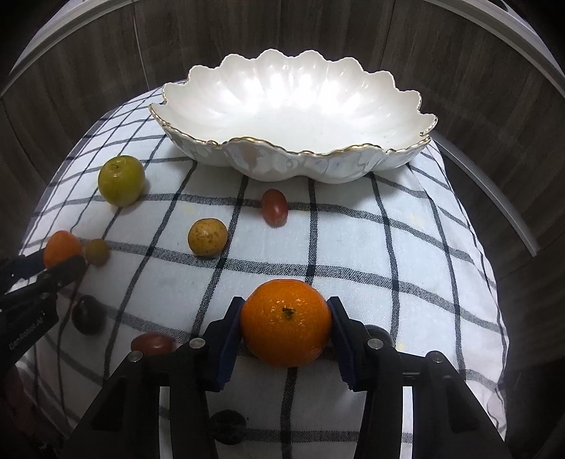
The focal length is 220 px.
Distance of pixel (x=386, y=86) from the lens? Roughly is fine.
20 centimetres
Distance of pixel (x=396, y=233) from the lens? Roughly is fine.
16 centimetres
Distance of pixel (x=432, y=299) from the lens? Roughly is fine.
13 centimetres
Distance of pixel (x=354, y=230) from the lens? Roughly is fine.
16 centimetres
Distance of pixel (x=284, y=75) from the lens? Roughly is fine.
25 centimetres
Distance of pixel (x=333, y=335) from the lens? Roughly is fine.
9 centimetres
